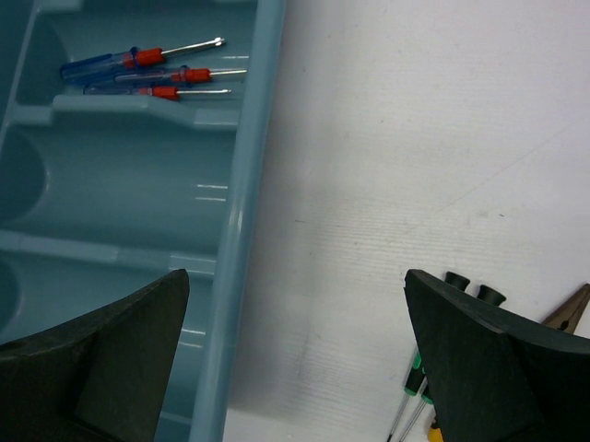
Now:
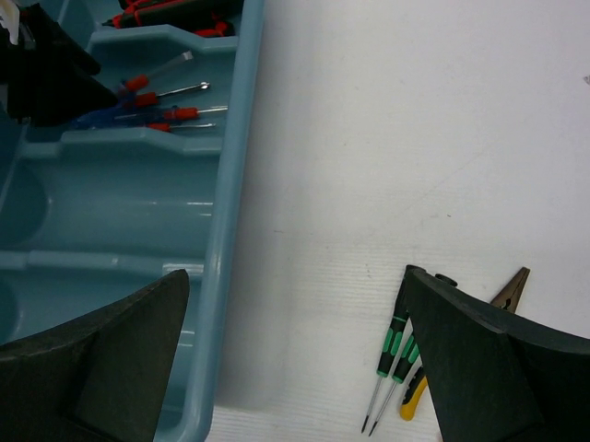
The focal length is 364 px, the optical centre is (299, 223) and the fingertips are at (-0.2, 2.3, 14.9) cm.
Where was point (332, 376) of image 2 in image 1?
[354, 388]
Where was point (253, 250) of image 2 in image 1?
[272, 241]
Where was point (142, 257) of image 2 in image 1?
[146, 246]
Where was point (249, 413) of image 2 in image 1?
[263, 420]
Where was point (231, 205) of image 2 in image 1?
[249, 191]
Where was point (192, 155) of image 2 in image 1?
[203, 129]
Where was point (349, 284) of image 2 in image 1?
[379, 288]
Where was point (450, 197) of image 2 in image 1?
[504, 193]
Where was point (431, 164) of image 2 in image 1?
[485, 151]
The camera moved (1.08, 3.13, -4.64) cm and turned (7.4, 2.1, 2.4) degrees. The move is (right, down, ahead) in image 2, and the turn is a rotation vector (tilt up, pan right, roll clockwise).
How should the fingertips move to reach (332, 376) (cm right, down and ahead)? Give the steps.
Same point in image 1: (354, 388)
Lens distortion: small
Corrected for the turn = (354, 388) rotated by (-7.4, -2.1, -2.4) degrees = (352, 445)
Parallax in y = 445 - 376 = 69 px
Pixels from centre = 445 - 223 = 222 px
Depth = (focal length * move down - pixels from centre * move ahead) / parallax = (364 * 3.13 - 222 * (-4.64)) / 69 = (1139.32 - (-1030.08)) / 69 = 2169.4 / 69 = 31.4 cm
Right of the camera = (x - centre x) * depth / focal length = (332 - 299) * 31.4 / 364 = 2.8 cm
Down from the camera = (y - centre y) * depth / focal length = (376 - 223) * 31.4 / 364 = 13.2 cm
From the fingertips = (right, down, depth) - fingertips = (2.8, 13.2, 31.4) - (-0.2, 2.3, 14.9) = (3.0, 10.9, 16.5) cm
Is that point where the fingertips would close? no
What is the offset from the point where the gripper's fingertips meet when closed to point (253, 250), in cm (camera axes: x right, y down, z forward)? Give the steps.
Same point in image 1: (272, 241)
Lens distortion: small
Corrected for the turn = (272, 241) rotated by (-7.4, -2.1, -2.4) degrees = (260, 290)
Parallax in y = 290 - 250 = 40 px
Pixels from centre = 290 - 223 = 67 px
Depth = (focal length * move down - pixels from centre * move ahead) / parallax = (364 * 3.13 - 67 * (-4.64)) / 40 = (1139.32 - (-310.88)) / 40 = 1450.2 / 40 = 36.3 cm
Right of the camera = (x - centre x) * depth / focal length = (253 - 299) * 36.3 / 364 = -4.6 cm
Down from the camera = (y - centre y) * depth / focal length = (250 - 223) * 36.3 / 364 = 2.7 cm
From the fingertips = (right, down, depth) - fingertips = (-4.6, 2.7, 36.3) - (-0.2, 2.3, 14.9) = (-4.4, 0.4, 21.4) cm
Is that point where the fingertips would close? no
